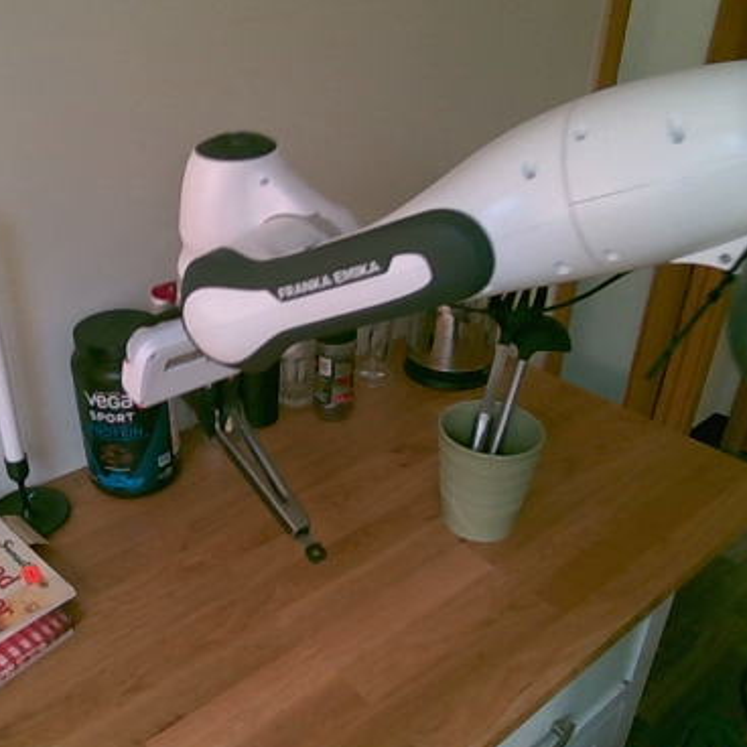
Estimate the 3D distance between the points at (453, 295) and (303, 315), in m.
0.111
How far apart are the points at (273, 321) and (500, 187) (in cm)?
18.5
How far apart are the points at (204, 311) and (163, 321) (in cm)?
15.2
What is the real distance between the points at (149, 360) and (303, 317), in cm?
22.8
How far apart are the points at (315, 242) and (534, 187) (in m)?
0.206
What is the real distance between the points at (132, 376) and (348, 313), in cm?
29.2
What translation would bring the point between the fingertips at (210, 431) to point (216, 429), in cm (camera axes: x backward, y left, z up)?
1.4, -0.8, 0.3
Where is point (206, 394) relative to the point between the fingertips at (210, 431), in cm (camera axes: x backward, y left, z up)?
6.5, 0.0, 4.2
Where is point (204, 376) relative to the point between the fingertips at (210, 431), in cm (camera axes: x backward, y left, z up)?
9.8, 0.0, 6.1
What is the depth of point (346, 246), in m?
0.544
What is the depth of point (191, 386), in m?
0.821
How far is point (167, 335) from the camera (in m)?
0.773
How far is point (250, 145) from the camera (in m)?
0.695
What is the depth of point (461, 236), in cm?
50.2
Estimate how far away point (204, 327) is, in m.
0.624
